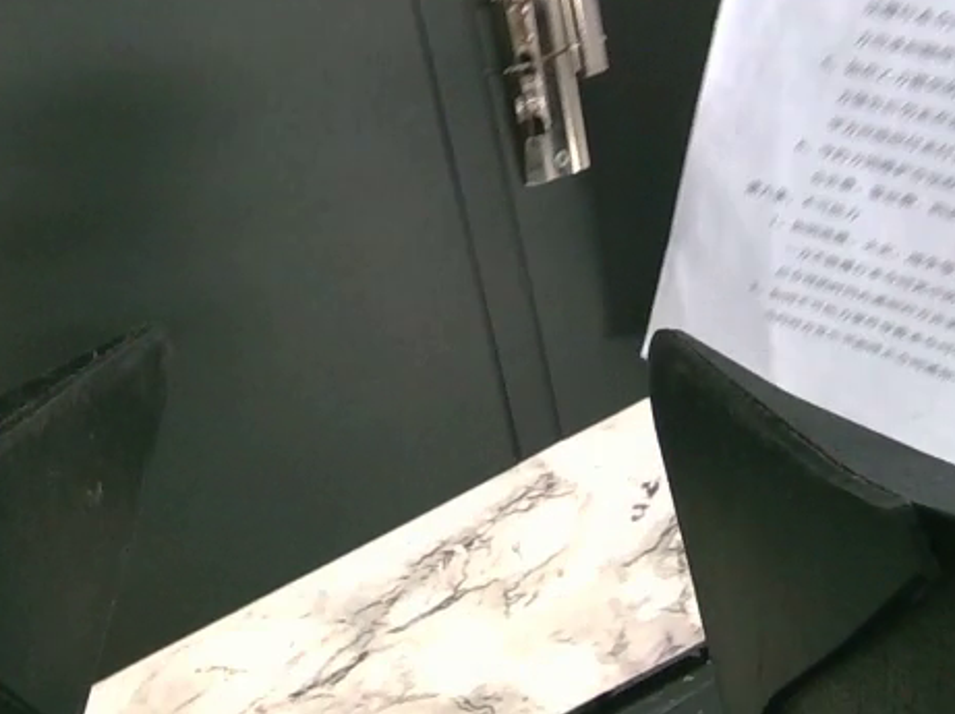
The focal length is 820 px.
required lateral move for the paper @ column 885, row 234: right
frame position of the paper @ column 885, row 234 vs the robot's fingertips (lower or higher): higher
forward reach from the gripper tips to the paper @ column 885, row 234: 7.7 cm
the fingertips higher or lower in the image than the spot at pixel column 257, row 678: higher
